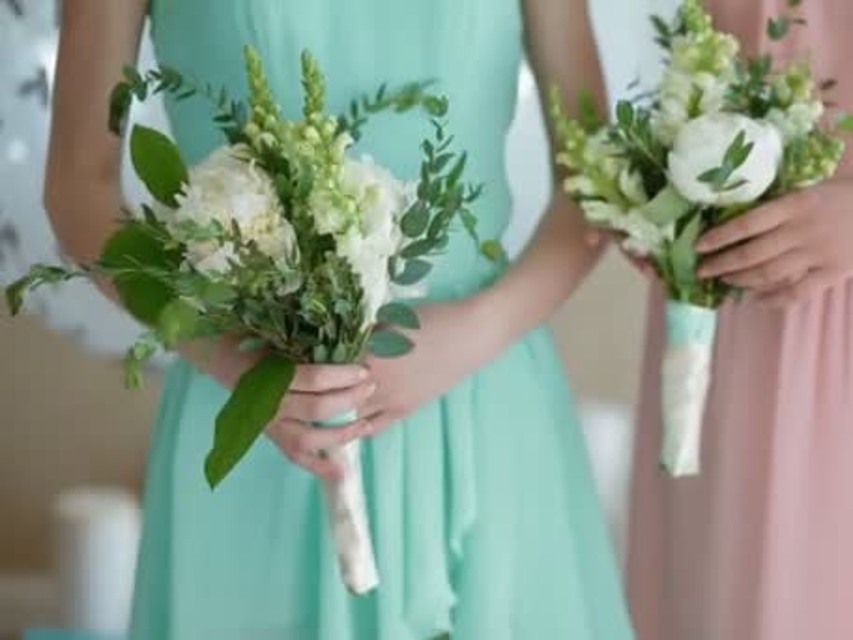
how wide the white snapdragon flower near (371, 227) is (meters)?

0.06 m

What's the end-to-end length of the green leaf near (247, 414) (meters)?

0.10 m

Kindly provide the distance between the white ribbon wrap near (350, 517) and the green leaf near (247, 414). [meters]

0.16 m

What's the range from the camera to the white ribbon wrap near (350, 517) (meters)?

1.75 m

